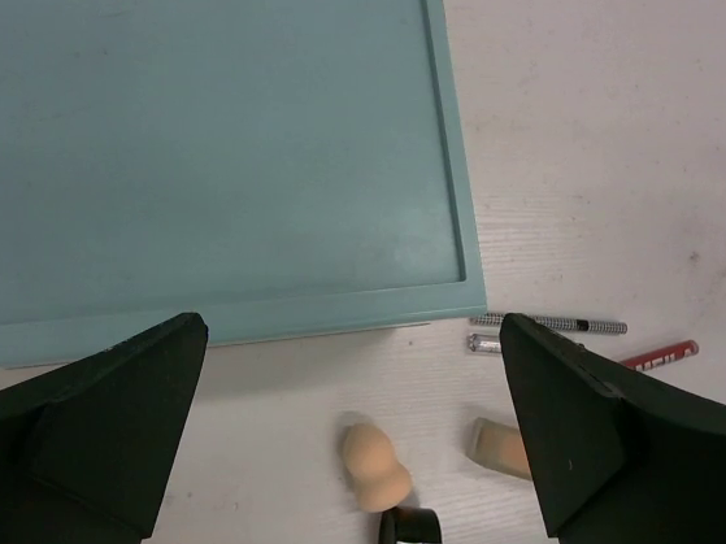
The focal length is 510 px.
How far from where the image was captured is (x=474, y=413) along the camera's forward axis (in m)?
0.378

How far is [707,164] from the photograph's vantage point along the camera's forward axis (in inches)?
17.63

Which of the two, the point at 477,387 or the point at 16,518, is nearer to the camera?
the point at 16,518

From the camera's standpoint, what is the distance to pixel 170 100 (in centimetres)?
21.6

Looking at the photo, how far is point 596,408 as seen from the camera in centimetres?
8.7

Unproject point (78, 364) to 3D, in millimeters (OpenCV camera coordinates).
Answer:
(-56, 18, 102)

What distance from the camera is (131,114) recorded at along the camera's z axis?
0.212 metres

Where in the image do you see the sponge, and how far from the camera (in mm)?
(377, 466), 333 mm

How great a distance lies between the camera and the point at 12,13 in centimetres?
21.0

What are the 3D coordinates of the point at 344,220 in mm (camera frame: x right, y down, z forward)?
(-8, -22, 219)

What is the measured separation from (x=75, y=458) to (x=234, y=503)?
0.948 ft

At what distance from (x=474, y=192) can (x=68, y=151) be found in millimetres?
289

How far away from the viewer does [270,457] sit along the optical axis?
0.351m

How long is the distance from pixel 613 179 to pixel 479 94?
13.8 cm

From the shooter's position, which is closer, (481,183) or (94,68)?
(94,68)

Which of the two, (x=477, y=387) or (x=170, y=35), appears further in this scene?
(x=477, y=387)

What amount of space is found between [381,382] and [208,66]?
0.788 ft

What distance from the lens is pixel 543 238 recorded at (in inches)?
16.12
